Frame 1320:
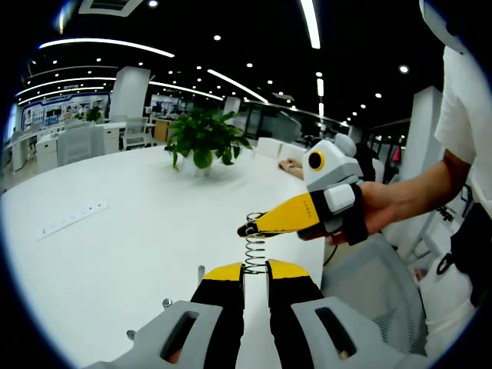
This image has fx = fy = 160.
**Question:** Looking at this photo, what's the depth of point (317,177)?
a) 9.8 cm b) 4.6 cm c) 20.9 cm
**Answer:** c

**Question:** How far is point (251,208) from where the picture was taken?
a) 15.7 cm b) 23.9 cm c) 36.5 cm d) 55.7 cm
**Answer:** d

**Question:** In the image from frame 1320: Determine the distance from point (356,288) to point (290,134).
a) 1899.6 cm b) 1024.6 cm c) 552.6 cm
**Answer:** c

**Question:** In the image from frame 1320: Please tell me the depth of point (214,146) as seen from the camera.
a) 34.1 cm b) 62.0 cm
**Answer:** b

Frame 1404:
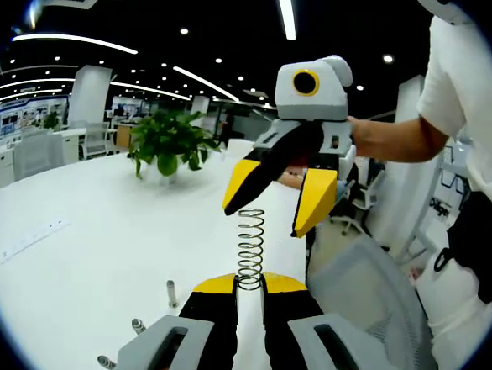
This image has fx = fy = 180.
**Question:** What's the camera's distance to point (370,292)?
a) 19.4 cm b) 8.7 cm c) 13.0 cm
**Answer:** a

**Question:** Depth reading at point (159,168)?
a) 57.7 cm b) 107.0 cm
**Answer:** a

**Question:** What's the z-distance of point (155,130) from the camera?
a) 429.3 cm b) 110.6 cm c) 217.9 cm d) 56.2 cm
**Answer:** d

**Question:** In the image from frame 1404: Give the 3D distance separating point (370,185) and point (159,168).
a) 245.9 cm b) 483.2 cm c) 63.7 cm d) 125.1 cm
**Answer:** a

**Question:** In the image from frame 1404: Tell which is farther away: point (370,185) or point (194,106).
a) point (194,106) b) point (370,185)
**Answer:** a

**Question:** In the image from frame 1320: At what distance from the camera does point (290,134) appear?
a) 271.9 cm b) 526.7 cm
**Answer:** b

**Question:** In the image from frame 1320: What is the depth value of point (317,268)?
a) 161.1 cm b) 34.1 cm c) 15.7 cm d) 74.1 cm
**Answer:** b

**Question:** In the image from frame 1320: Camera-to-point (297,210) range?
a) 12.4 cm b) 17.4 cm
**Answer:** a

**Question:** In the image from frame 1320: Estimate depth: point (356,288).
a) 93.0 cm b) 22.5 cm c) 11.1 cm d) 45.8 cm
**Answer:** b

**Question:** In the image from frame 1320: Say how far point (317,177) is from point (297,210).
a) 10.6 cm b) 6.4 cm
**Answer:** a

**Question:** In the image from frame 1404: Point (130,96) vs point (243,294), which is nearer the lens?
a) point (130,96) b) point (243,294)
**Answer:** b

